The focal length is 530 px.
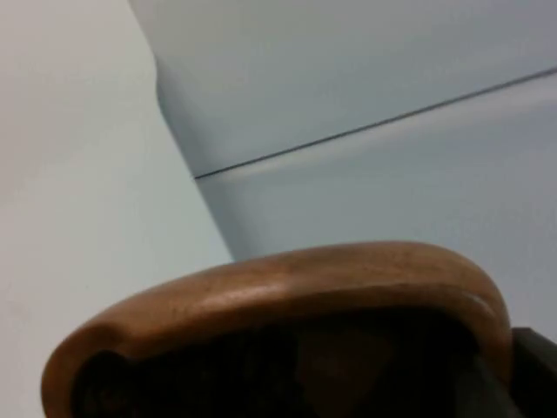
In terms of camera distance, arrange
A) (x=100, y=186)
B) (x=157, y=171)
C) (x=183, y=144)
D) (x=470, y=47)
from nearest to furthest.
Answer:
(x=470, y=47), (x=100, y=186), (x=157, y=171), (x=183, y=144)

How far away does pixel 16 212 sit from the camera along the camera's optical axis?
1.288 ft

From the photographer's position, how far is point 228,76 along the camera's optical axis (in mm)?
505

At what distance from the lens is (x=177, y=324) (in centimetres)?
9.1

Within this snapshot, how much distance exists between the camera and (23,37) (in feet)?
1.38

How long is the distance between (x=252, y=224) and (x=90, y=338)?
49.3cm

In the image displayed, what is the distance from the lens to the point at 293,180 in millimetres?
532

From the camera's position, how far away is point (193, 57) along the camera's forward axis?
1.682ft

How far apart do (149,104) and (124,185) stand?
94 millimetres

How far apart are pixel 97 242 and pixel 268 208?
189 mm

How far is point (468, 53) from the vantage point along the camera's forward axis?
414mm

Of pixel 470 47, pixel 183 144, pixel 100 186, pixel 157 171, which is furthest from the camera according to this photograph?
pixel 183 144

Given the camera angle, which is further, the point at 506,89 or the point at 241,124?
the point at 241,124

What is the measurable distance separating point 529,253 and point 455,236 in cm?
6.3

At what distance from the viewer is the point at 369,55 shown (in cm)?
43.7

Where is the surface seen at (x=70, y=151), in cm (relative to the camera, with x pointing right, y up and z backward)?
(-17.0, 5.9, -43.8)

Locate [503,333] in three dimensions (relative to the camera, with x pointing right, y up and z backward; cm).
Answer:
(4.1, -2.0, -9.7)

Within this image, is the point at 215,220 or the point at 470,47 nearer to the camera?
the point at 470,47

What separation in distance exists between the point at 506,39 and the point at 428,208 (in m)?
0.15

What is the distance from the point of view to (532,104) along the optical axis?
1.360 feet

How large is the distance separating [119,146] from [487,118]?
0.32 m

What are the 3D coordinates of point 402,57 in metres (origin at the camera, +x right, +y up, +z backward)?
(0.101, 0.134, -0.431)

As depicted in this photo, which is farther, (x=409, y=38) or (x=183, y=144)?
(x=183, y=144)
